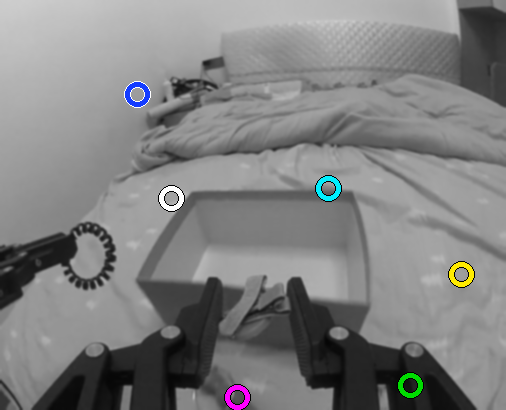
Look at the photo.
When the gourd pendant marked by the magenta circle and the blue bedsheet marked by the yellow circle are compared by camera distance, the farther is the blue bedsheet.
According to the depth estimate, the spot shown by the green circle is 4.5 cm from the camera.
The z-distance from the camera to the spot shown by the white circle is 61.7 cm.
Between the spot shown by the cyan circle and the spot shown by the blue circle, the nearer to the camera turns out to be the spot shown by the cyan circle.
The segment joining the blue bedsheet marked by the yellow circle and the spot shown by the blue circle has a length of 175.2 cm.
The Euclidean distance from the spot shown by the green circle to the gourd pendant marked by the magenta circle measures 22.1 cm.
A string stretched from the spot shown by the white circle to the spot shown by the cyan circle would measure 37.5 cm.
